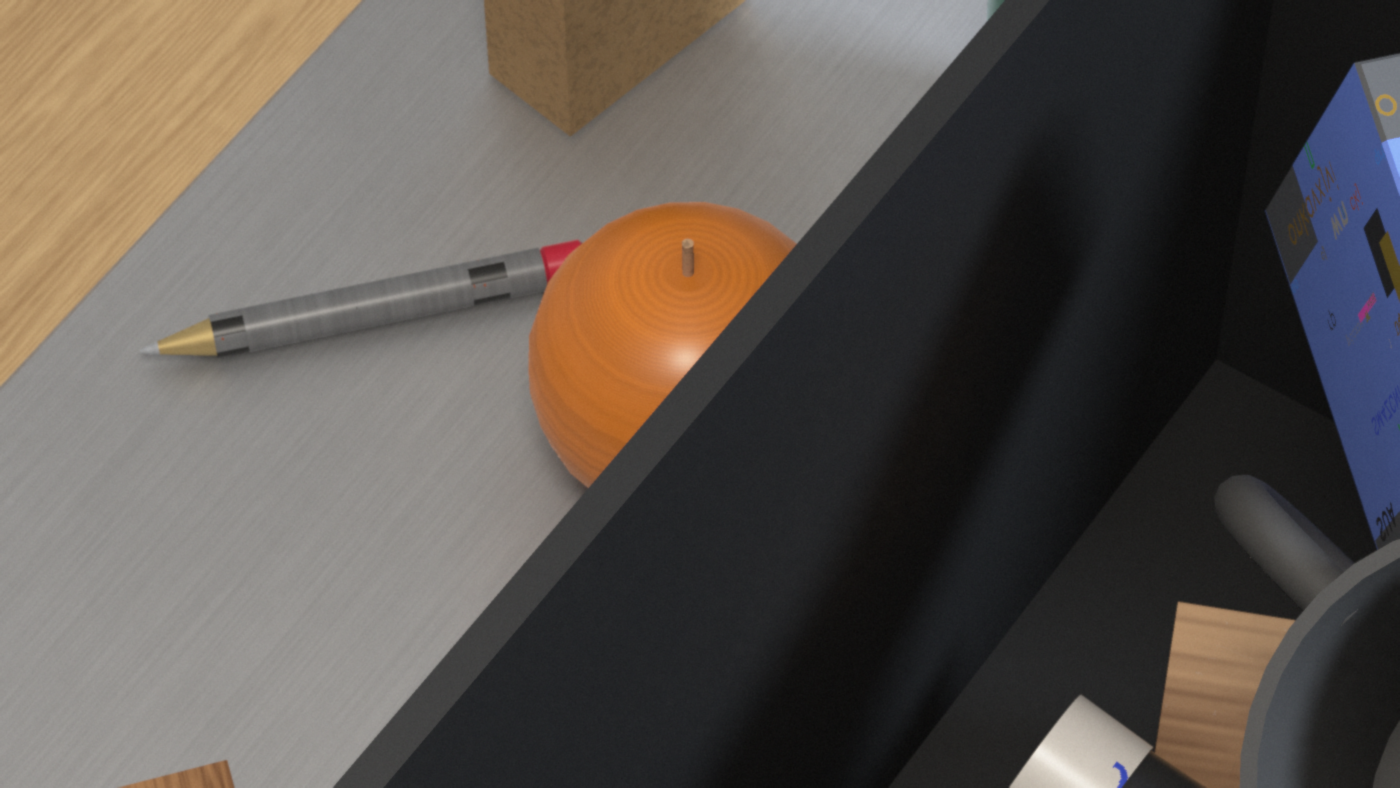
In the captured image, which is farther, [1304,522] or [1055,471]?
[1055,471]

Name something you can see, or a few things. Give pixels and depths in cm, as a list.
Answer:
- pen [368, 304]: 96.9 cm

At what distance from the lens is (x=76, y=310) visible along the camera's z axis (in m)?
0.980

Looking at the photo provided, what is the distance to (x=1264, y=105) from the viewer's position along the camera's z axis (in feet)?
2.923

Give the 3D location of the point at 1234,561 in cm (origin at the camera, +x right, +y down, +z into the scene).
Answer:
(11.8, 3.7, 93.4)

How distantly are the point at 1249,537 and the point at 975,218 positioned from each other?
0.081 metres

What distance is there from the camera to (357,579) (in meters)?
0.936

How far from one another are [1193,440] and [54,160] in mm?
1004

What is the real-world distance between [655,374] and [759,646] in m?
0.130

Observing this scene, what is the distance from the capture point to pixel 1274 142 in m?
0.898

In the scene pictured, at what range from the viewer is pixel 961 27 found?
102.9 cm

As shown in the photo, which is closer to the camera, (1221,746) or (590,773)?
(590,773)

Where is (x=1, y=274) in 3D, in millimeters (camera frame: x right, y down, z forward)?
(-303, -52, 1831)

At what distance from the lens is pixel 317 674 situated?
3.024ft

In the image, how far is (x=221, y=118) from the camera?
1.882 metres

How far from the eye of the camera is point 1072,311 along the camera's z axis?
0.848 meters

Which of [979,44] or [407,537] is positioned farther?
[407,537]
